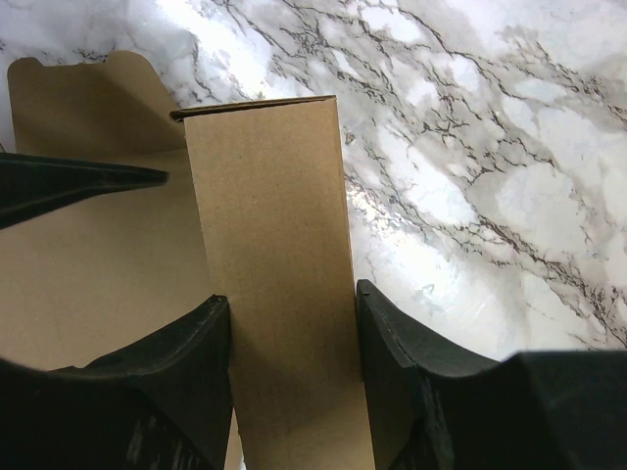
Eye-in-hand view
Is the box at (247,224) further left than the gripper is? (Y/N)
Y.
